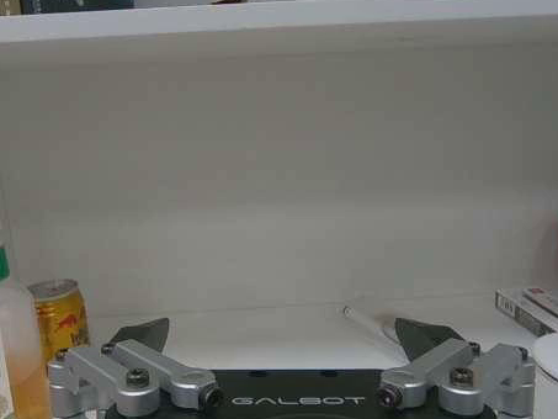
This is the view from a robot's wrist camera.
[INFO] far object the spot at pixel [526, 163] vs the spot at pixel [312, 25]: the spot at pixel [526, 163]
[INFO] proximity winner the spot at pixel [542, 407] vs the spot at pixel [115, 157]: the spot at pixel [542, 407]
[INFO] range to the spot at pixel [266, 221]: 629 mm
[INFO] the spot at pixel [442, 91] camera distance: 605 mm
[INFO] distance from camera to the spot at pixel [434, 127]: 614 mm
